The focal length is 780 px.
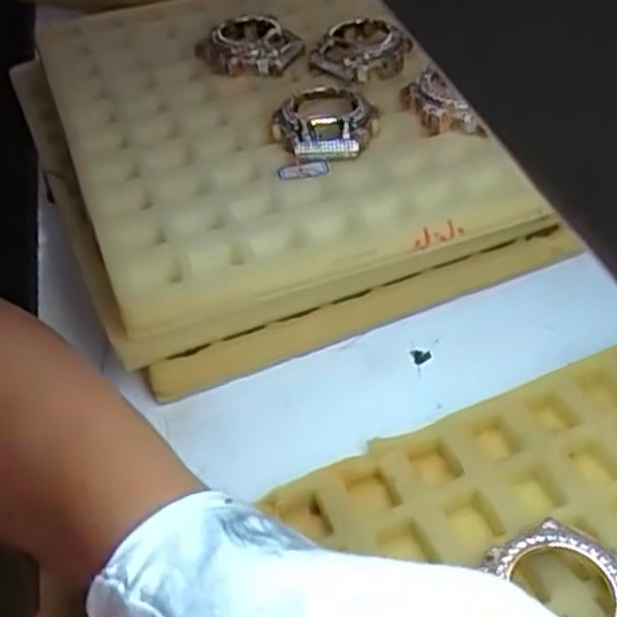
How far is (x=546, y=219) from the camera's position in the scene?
14.28 inches

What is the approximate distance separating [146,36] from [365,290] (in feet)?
0.696

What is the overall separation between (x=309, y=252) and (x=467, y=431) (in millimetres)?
95

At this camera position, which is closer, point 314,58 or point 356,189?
point 356,189

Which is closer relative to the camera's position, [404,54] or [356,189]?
[356,189]

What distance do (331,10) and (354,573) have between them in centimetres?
36.9

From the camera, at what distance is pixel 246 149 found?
366 millimetres

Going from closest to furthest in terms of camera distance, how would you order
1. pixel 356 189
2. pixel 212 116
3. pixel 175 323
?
pixel 175 323 → pixel 356 189 → pixel 212 116

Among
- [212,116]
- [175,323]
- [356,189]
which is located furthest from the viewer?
[212,116]

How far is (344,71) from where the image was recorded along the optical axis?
1.338 ft

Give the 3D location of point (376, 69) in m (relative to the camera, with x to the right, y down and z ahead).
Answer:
(0.036, -0.127, 0.411)

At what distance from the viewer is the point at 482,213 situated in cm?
33.4

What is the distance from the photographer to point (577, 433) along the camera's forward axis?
0.967ft

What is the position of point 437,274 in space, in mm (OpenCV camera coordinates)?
(59, -16, 354)

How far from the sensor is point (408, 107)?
1.272 ft

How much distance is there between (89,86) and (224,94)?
73 mm

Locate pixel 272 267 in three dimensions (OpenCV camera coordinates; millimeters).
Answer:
(-14, -16, 313)

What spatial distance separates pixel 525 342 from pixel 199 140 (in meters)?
0.181

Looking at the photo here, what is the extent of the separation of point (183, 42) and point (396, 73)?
0.122 meters

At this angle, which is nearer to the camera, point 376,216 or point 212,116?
point 376,216

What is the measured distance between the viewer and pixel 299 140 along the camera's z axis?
0.354 m

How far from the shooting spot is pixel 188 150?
1.229ft

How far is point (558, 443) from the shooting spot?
29.3cm
